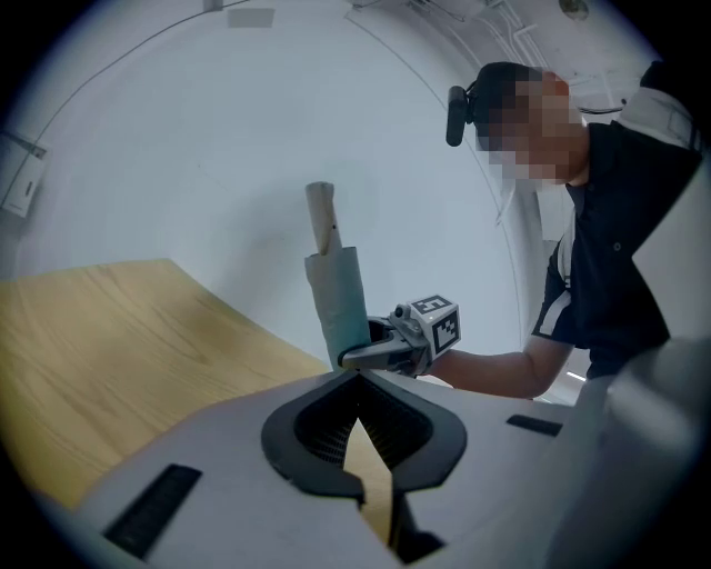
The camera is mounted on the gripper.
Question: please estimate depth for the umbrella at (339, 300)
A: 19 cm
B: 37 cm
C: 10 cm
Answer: A

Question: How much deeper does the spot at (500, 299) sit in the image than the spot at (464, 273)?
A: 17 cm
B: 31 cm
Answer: B

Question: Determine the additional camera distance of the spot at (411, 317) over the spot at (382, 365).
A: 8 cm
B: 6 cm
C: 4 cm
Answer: B

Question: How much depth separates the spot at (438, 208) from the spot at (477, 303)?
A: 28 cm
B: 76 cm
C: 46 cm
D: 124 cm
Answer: A

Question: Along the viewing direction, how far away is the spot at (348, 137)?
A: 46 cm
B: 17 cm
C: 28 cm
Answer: A

